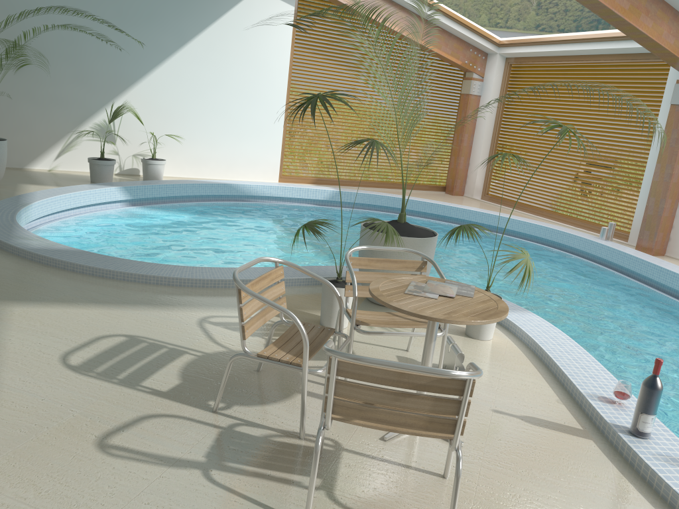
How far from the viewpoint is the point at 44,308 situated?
4062 millimetres

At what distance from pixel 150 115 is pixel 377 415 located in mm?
9192

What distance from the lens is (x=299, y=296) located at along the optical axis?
497cm

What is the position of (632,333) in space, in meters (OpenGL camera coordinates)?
(2.93, -0.79, -5.89)

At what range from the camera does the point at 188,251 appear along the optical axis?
6.91m

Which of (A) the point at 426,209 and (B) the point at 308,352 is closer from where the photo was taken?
(B) the point at 308,352

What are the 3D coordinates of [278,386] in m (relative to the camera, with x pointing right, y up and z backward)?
(-0.35, -0.75, -3.36)

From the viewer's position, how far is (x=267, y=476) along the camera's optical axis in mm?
2542

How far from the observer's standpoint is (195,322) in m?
4.14

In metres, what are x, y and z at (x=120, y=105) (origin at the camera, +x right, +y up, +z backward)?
(-3.72, 2.54, -9.97)

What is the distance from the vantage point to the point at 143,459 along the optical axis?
2.56 metres

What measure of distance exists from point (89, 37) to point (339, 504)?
933 centimetres

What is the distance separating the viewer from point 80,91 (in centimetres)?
966

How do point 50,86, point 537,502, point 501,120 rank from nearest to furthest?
point 537,502 → point 50,86 → point 501,120

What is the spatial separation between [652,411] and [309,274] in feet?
6.38

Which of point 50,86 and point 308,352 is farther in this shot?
point 50,86

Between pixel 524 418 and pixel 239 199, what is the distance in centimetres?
802

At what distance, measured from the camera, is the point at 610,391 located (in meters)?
3.64

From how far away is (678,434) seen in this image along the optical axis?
392 centimetres

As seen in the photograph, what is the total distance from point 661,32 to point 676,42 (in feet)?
1.09

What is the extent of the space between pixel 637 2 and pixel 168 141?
7.53 m

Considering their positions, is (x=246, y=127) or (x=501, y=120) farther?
(x=501, y=120)

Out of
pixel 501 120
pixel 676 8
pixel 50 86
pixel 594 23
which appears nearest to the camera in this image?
pixel 676 8
